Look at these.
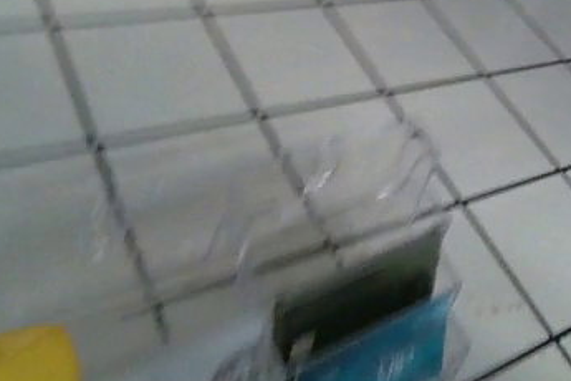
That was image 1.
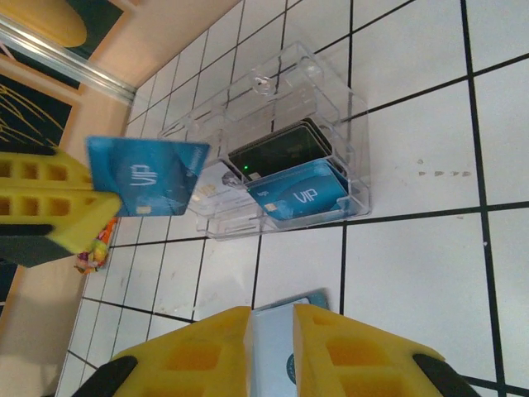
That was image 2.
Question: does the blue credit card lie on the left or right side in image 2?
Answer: left

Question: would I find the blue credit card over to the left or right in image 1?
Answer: right

